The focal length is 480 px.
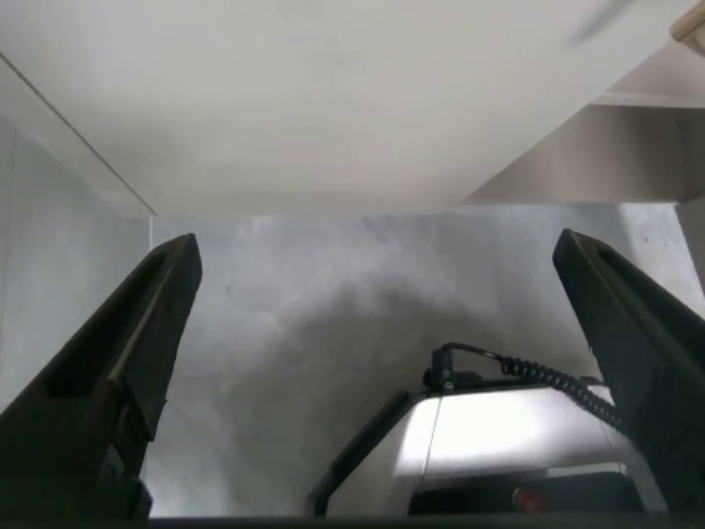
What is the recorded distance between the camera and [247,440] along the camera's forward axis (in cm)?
72.5

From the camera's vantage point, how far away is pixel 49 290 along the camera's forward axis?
0.424 metres

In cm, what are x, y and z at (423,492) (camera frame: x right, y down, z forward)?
(7.7, 24.8, 51.7)

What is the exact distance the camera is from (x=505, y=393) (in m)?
0.533

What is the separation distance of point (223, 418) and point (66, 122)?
20.47 inches

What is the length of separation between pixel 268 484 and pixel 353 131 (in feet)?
1.886

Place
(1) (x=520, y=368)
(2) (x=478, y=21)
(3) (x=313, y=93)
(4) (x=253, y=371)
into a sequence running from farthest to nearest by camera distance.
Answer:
(4) (x=253, y=371)
(1) (x=520, y=368)
(3) (x=313, y=93)
(2) (x=478, y=21)

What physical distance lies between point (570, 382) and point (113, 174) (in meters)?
0.523

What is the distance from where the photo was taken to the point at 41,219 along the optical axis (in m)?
0.407

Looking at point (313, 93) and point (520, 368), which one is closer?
point (313, 93)

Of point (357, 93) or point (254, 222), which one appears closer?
point (357, 93)

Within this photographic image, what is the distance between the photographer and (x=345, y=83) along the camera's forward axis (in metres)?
0.298

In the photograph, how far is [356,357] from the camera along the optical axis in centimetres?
76.8

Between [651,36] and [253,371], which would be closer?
[651,36]

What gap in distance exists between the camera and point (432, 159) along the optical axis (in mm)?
453

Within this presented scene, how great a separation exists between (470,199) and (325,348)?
1.052 feet

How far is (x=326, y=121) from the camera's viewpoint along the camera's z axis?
35.0 cm

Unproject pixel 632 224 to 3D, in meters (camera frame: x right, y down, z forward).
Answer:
(0.510, -0.074, 0.875)

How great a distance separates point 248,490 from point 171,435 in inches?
5.64

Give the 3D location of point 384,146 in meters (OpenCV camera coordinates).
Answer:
(0.027, -0.101, 0.407)

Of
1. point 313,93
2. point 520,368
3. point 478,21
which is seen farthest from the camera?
point 520,368

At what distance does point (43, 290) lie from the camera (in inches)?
16.23

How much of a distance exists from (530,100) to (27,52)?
12.31 inches
